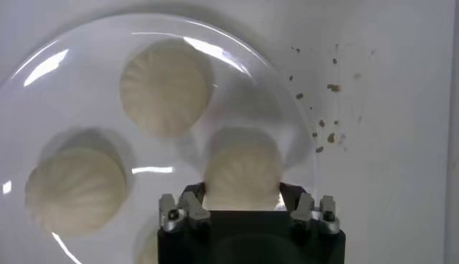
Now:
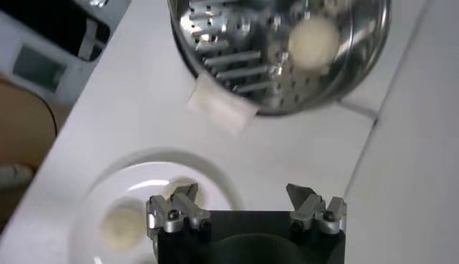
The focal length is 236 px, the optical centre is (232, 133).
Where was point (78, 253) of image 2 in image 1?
out of view
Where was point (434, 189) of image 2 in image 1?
out of view
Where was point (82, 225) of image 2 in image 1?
out of view
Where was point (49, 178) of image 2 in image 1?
out of view
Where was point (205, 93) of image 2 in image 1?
out of view
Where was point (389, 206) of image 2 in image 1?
out of view
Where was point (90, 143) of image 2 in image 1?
out of view
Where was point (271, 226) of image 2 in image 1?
on the gripper
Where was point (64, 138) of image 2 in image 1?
out of view
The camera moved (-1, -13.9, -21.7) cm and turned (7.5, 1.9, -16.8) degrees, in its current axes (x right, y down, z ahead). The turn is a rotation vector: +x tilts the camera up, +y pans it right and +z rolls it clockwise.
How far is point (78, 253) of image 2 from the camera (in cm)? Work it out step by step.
Same point in image 1: out of view, so can't triangulate
Estimated depth ≈ 42.3 cm
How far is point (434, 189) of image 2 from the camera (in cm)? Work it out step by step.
Same point in image 1: out of view, so can't triangulate
Estimated depth ≈ 37.9 cm
